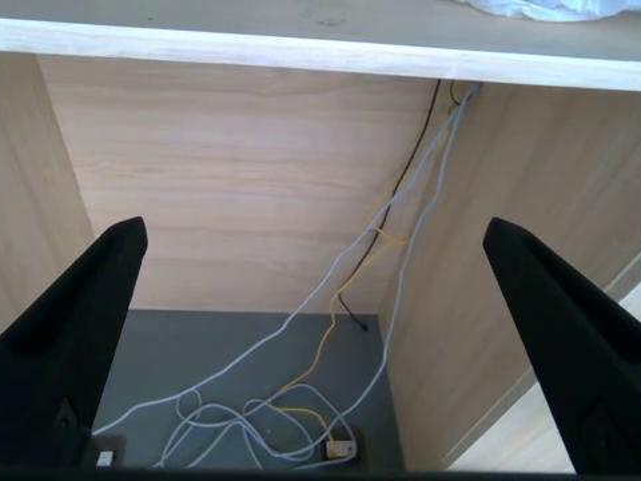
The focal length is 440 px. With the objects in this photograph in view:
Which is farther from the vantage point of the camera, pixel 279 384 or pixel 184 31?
pixel 279 384

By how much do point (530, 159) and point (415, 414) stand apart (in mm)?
648

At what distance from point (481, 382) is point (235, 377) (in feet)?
2.143

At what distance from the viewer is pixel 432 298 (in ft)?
3.202

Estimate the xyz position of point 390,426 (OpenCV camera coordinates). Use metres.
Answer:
(0.180, 0.474, 1.154)

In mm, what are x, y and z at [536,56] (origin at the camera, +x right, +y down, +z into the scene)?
(120, -102, 262)

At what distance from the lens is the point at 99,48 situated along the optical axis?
239 millimetres

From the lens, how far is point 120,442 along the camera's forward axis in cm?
104.7

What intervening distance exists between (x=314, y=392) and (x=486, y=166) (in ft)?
2.362

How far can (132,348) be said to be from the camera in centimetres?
120.0

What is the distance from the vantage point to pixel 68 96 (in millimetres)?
821

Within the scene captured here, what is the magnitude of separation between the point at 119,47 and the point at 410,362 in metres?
0.989

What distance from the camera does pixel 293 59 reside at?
250mm

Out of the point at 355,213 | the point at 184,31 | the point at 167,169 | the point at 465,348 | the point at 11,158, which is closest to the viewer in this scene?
the point at 184,31

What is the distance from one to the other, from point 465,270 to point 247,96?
0.516 metres

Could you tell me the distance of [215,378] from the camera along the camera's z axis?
3.846 ft

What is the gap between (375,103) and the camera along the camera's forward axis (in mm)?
881

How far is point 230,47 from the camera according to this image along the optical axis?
24.3 centimetres

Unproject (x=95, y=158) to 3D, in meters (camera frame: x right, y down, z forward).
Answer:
(-0.467, -0.171, 0.917)

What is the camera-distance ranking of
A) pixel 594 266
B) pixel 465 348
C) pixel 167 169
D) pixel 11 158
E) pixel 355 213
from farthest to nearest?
pixel 355 213, pixel 167 169, pixel 465 348, pixel 11 158, pixel 594 266

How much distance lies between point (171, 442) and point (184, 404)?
9.5 centimetres

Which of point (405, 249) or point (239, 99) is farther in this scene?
point (405, 249)

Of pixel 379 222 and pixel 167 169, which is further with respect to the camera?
pixel 379 222
